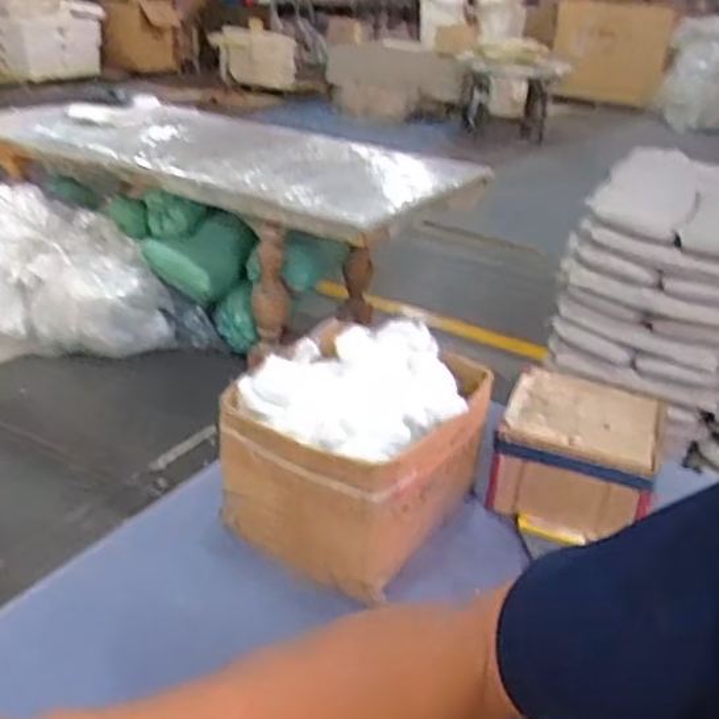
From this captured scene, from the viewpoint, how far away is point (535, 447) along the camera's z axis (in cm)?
103.6

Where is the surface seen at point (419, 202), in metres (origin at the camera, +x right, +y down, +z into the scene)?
(0.205, -0.538, 2.625)

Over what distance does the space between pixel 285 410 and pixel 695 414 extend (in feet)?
4.067

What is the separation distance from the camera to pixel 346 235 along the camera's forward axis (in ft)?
8.295

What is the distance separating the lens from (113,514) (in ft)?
7.913

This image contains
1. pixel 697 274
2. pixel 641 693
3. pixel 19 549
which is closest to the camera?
pixel 641 693

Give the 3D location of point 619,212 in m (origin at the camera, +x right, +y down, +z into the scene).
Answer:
(0.654, -0.369, 1.930)

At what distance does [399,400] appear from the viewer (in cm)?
93.0

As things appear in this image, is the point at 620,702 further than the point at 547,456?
No

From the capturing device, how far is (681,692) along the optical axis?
321mm

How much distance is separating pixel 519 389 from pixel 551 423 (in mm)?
82

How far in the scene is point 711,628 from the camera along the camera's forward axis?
0.319m

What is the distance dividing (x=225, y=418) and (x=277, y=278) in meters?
1.874

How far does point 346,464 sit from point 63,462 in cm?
190.2

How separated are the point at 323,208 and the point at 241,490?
1.560m

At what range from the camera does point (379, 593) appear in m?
0.912

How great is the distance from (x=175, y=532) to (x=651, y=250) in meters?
1.222

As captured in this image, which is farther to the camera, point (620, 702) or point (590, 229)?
point (590, 229)

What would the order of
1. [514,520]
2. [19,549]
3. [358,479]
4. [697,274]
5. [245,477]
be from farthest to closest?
[19,549]
[697,274]
[514,520]
[245,477]
[358,479]

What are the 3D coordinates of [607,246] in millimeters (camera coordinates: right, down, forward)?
(576, -261, 1782)

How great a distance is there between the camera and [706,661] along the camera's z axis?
31.7 centimetres

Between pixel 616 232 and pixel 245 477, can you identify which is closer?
pixel 245 477

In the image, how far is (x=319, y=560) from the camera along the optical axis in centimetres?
91.5
